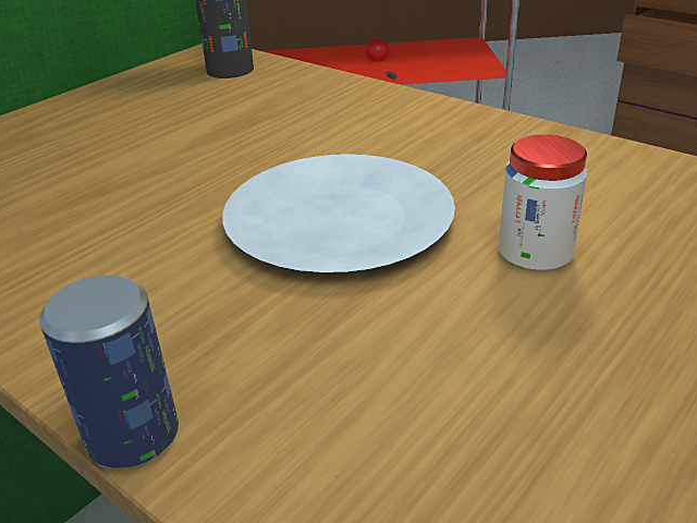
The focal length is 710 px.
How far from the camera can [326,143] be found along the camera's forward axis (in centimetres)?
90.6

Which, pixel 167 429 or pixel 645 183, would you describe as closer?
pixel 167 429

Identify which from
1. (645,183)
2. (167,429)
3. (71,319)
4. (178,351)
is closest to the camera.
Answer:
(71,319)

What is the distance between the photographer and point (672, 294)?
0.624m

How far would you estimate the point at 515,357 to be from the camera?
565 mm

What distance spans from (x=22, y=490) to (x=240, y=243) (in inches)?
34.92

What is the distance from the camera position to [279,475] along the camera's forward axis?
1.571 feet

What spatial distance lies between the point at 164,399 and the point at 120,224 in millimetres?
329

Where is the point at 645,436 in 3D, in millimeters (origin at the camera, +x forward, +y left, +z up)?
(496, -205, -121)

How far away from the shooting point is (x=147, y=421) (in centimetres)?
47.1

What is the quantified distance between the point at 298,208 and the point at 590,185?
0.321 meters

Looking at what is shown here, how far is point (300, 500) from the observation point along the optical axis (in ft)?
1.515

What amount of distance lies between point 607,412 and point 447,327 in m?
0.143

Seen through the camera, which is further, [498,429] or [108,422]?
[498,429]

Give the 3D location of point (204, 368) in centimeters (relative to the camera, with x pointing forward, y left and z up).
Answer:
(56.8, 11.5, -8.6)

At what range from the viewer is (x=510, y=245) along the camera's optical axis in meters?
0.655

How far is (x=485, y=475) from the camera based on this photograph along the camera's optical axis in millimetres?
473
